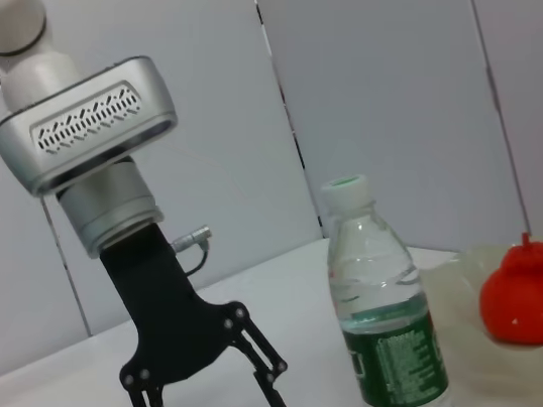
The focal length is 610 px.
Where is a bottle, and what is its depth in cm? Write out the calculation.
Pixel: (386, 350)
Edge pixels: (338, 321), (426, 296)
Size in the image = sqrt((426 - 338)^2 + (321 - 296)^2) = 91 px
Actual size: about 5.9 cm
Depth = focal length * actual size / size in the image = 610 * 5.9 / 91 = 39.5 cm
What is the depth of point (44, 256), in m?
0.851
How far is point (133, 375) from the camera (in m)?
0.393
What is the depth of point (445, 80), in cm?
67.3
